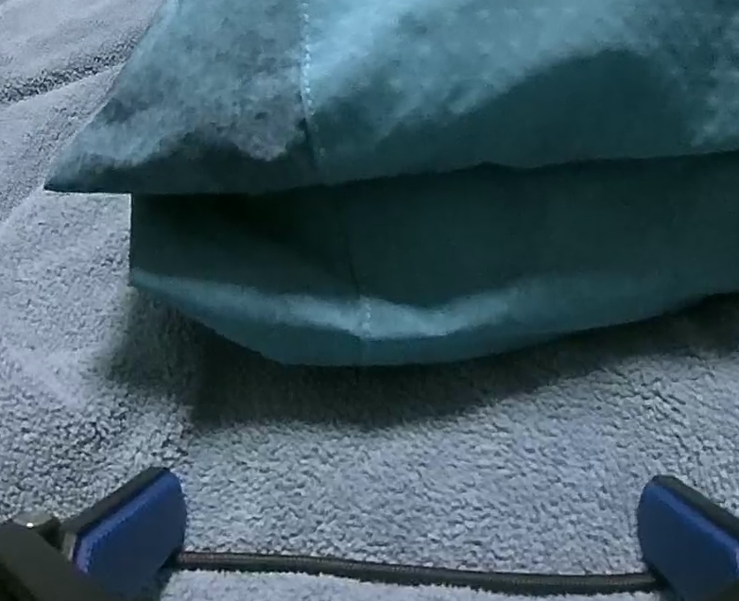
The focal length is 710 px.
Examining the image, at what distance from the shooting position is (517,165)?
13.7 centimetres

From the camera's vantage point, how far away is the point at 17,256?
0.21 meters

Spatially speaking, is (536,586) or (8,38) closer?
(536,586)

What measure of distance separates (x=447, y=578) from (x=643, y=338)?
78 millimetres

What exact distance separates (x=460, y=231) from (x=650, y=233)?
43 millimetres

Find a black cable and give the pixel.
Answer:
[410,574]

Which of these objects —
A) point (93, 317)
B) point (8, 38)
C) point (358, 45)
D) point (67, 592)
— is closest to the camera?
point (67, 592)

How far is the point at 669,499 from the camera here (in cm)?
11.0

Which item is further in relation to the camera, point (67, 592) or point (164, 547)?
point (164, 547)

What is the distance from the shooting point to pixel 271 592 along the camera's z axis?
13.1 cm

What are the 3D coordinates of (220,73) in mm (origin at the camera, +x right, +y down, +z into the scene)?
(-28, -42, 123)

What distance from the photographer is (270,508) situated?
145mm

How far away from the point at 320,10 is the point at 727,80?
3.24 inches

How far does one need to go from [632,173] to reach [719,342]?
5.3 cm

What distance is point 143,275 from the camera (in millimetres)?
149

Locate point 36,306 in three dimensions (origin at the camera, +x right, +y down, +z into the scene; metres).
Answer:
(-0.100, 0.001, 0.194)

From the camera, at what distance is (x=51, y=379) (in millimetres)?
163

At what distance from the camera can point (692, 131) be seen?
13.1cm
